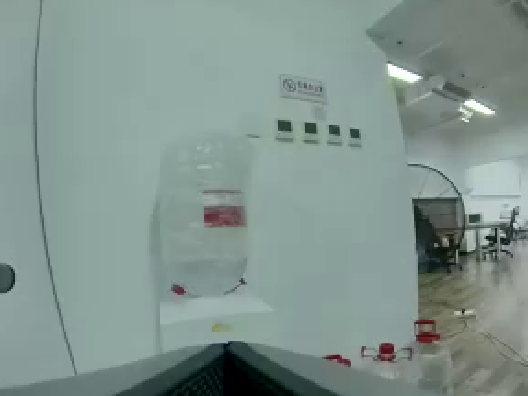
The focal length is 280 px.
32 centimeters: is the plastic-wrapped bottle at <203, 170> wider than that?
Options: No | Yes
No
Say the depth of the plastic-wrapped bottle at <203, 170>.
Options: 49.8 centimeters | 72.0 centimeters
72.0 centimeters
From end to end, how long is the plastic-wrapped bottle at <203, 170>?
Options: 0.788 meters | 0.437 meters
0.437 meters
